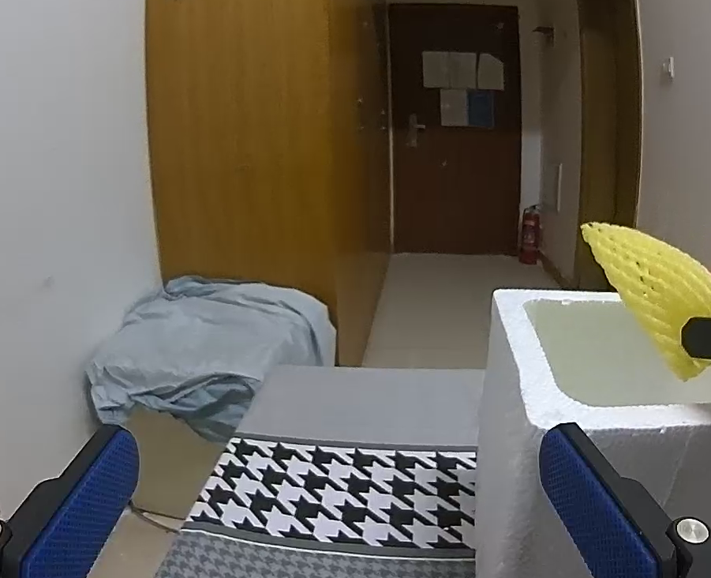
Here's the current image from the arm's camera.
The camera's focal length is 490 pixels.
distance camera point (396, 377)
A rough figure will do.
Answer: 55 cm
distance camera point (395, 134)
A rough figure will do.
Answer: 374 cm
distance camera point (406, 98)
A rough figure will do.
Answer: 364 cm
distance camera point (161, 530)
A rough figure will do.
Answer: 119 cm
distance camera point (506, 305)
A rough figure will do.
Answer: 31 cm
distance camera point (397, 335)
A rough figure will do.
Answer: 249 cm
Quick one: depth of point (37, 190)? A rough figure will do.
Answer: 93 cm
